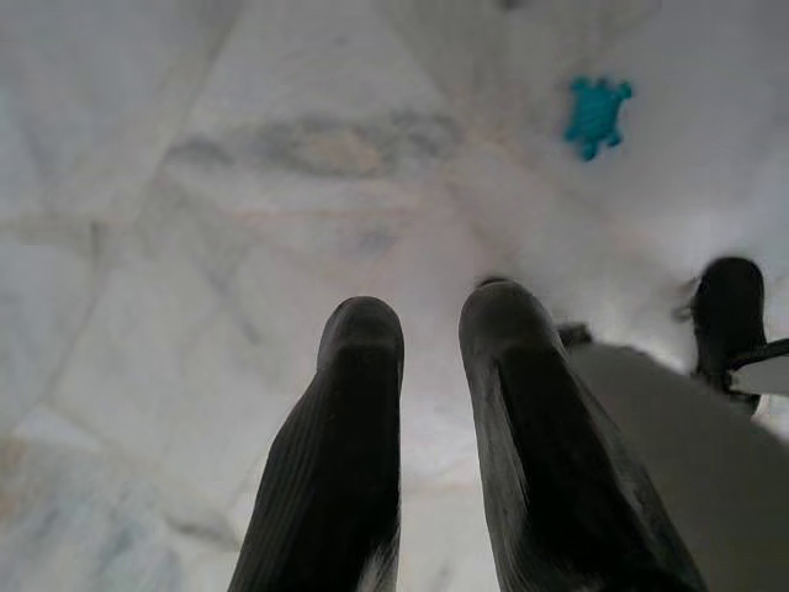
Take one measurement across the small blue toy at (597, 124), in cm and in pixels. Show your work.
True span ≈ 8.8 cm
Edge pixels: (593, 158), (603, 78)
Apparent span = sqrt((603 - 593)^2 + (158 - 78)^2) = 81 px
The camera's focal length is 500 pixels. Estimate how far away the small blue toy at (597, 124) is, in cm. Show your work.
Distance = focal length * true span / apparent span = 500 * 8.8 / 81 = 54.3 cm
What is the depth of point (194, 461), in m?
0.70
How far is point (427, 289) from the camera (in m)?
0.62
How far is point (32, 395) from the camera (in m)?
0.72
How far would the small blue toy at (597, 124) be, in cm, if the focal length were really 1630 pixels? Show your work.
Distance = focal length * true span / apparent span = 1630 * 8.8 / 81 = 177.1 cm
